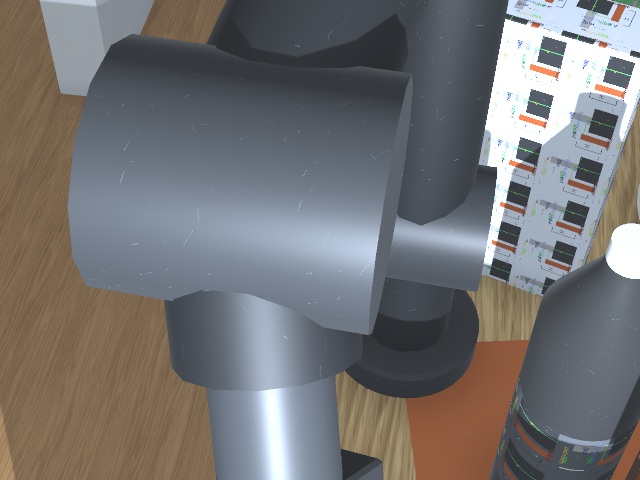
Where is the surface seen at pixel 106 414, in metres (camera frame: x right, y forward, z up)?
(-0.353, 1.691, -0.288)

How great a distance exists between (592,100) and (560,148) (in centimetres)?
5.9

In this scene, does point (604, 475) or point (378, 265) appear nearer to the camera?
point (378, 265)

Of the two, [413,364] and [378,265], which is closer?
[378,265]

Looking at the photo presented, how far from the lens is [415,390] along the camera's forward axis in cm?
88.5

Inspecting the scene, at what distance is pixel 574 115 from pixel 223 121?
518 millimetres

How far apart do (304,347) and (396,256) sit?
16.19 inches

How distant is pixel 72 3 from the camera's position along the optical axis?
2.021 meters

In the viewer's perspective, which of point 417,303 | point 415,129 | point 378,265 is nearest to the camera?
point 378,265

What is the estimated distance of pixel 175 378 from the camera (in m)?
1.739

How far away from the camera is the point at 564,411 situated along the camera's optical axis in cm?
68.1

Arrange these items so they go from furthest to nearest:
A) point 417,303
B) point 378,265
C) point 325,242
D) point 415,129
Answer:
1. point 417,303
2. point 415,129
3. point 378,265
4. point 325,242

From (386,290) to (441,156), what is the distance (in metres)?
0.156

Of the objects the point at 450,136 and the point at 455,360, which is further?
the point at 455,360

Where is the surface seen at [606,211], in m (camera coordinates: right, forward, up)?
(0.294, 1.050, 0.029)

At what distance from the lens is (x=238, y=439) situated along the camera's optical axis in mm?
397

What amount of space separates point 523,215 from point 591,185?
7.8 centimetres

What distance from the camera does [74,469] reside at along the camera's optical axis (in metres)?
1.624

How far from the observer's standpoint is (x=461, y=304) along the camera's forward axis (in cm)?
92.3

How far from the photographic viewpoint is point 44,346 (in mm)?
1778

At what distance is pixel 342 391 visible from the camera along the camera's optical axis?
90.2 centimetres

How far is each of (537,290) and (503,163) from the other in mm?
154

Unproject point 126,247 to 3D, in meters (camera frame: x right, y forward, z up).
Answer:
(-0.069, 0.363, -0.003)
